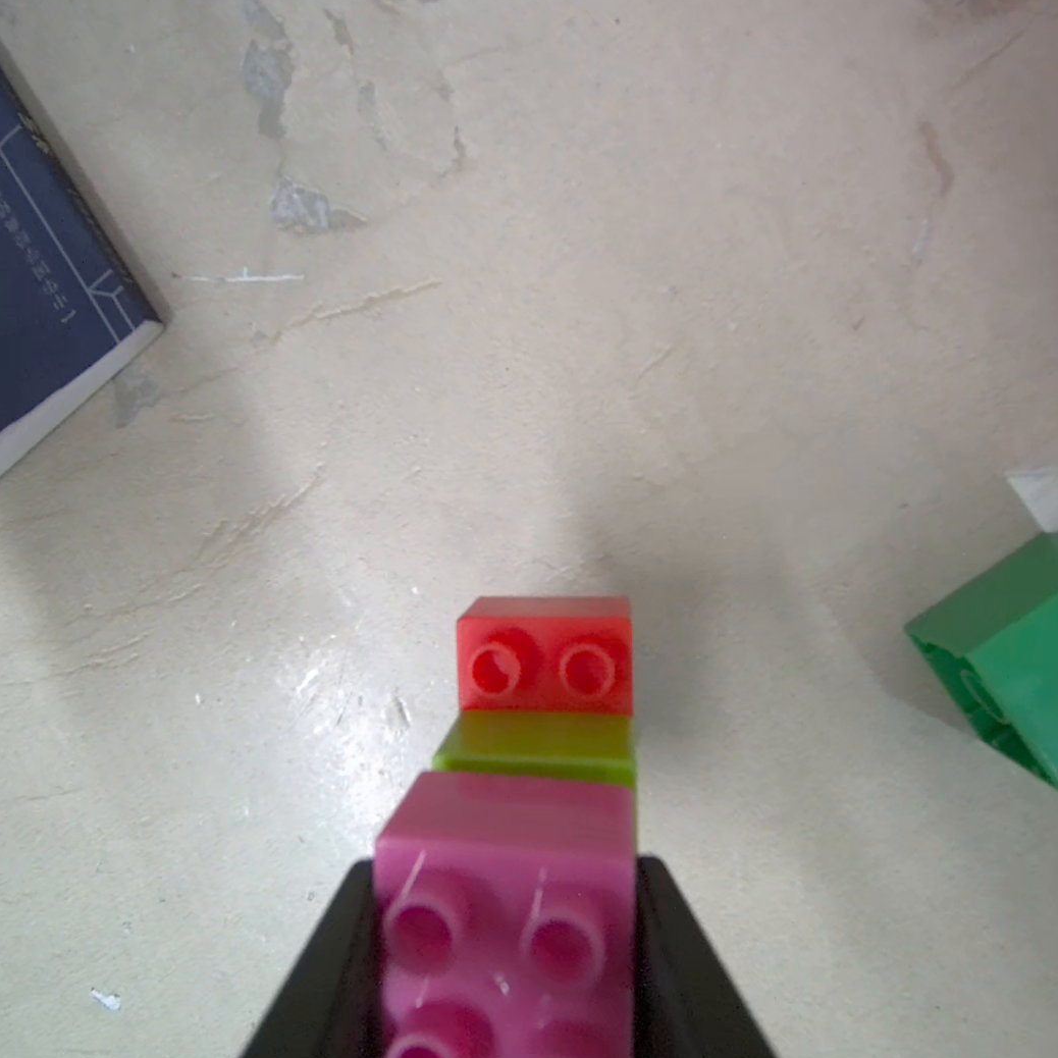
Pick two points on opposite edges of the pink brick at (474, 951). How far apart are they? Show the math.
Real size ≈ 2.9 cm
Edges: (385, 949), (632, 955)
Size in pixels = sqrt((632 - 385)^2 + (955 - 949)^2) = 247 px
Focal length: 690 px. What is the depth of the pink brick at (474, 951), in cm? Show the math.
Distance from the camera = focal length * real size / size in pixels = 690 * 2.9 / 247 = 8.1 cm
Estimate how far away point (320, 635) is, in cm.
19.4
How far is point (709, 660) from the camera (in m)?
0.18
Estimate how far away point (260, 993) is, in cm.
19.8
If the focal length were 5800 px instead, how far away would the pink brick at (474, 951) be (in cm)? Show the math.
Distance from the camera = focal length * real size / size in pixels = 5800 * 2.9 / 247 = 68.1 cm
